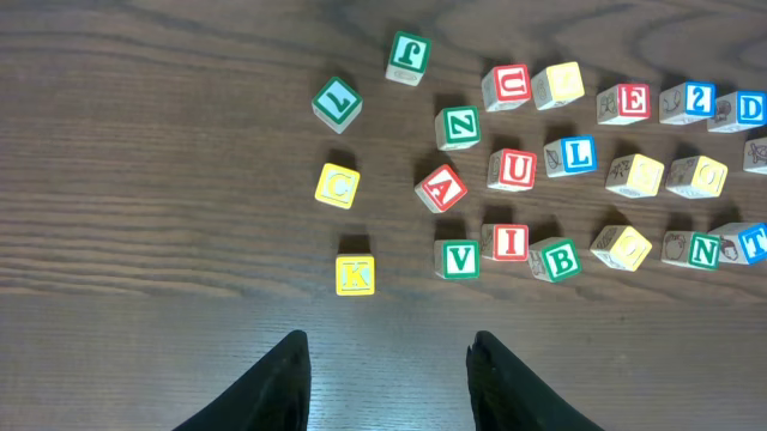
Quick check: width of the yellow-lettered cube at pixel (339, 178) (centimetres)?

Roughly 3.0 cm.

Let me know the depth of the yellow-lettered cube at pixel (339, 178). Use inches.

It's about 12.1 in away.

